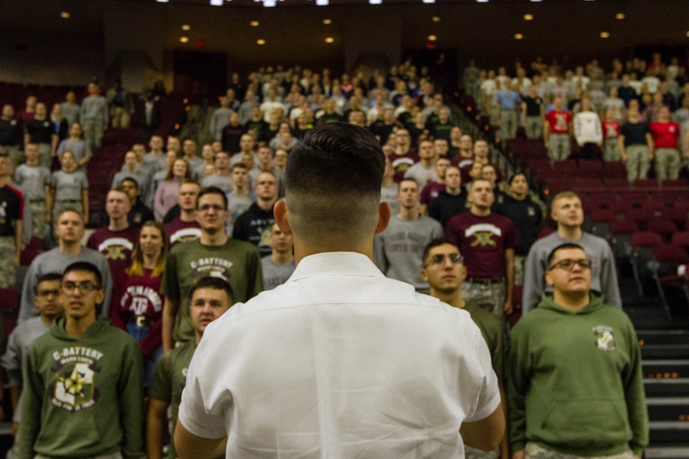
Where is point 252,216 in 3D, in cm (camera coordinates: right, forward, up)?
(-69, 508, 10)

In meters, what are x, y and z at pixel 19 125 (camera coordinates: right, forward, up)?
(-5.20, 10.84, 1.66)

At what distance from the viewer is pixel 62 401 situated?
10.5 ft

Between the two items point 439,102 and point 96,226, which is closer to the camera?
point 96,226

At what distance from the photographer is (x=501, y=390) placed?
350 cm

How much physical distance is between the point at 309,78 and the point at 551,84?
180 inches

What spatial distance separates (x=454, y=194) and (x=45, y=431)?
3.87m

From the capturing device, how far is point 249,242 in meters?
4.53

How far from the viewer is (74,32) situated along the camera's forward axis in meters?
18.9

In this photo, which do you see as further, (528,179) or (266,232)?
(528,179)

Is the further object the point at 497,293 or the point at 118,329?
the point at 497,293

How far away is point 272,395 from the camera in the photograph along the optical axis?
3.36ft

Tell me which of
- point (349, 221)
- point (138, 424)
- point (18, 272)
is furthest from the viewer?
point (18, 272)

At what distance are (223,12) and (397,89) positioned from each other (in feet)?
21.2

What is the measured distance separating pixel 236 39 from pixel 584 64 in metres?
10.4

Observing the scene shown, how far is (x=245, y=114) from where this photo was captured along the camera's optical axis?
39.4 ft

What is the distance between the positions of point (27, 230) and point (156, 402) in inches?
184

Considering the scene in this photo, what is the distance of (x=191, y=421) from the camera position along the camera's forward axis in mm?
1104

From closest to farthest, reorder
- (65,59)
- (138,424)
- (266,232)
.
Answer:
(138,424)
(266,232)
(65,59)

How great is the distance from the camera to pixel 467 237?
203 inches

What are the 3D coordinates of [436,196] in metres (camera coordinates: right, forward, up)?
(0.80, 6.01, 0.29)

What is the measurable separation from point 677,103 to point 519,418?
455 inches

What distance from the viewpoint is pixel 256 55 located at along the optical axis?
2090cm
